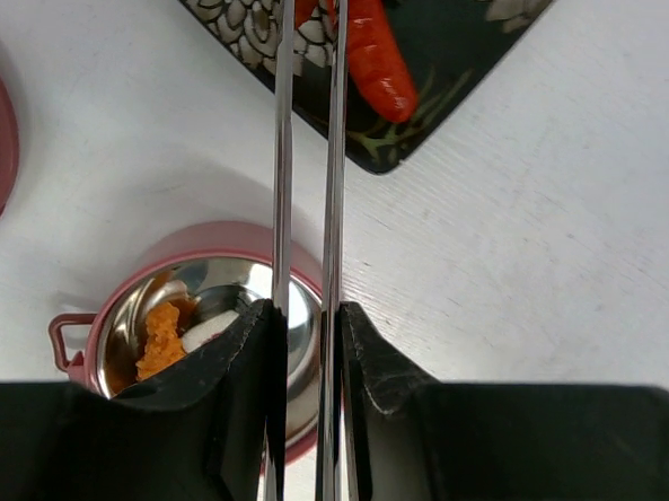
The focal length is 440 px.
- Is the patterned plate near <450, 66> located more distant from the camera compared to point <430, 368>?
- No.
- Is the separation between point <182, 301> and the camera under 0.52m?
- Yes.
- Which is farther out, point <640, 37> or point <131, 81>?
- Probably point <640, 37>.
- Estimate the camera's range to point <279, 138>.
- About 0.267m.
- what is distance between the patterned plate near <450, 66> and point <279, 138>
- approx 0.108m
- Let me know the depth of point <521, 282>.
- Roughly 0.328m.
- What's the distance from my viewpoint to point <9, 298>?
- 0.271m.
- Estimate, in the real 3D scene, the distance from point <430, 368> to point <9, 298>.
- ~0.292m
